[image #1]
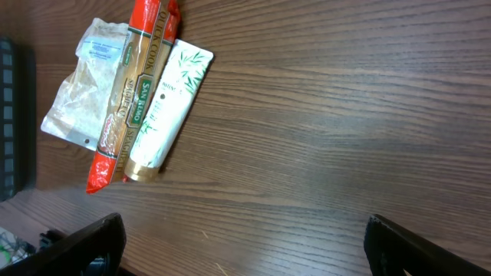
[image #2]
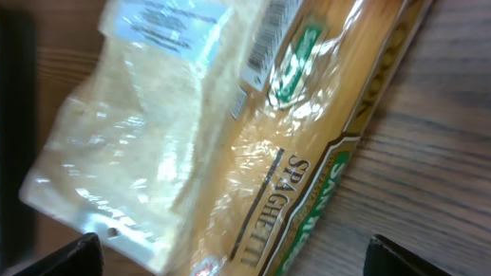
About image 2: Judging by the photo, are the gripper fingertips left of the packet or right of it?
left
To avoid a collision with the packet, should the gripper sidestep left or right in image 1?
right
